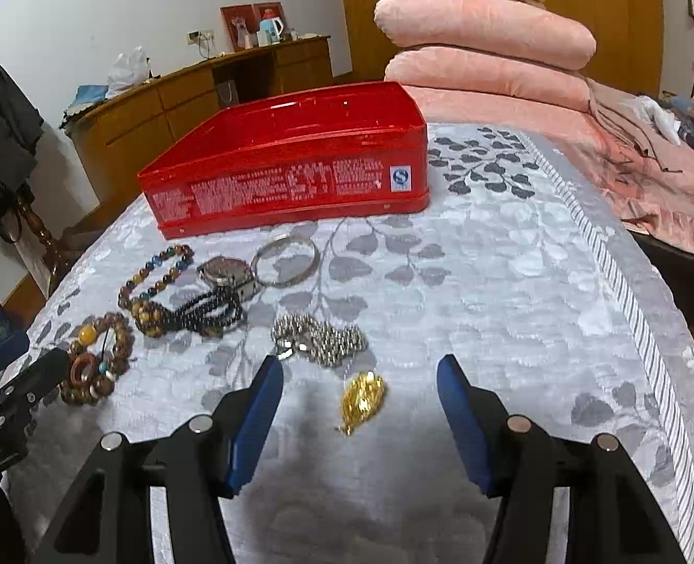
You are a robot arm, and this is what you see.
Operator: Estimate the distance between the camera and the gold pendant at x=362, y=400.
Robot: 13.2 cm.
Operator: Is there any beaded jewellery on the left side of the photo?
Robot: Yes, there is.
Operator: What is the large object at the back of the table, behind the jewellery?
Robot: It is a red box with pale printing on its side.
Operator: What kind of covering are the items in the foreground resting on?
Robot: A pale grey cloth with a leaf pattern
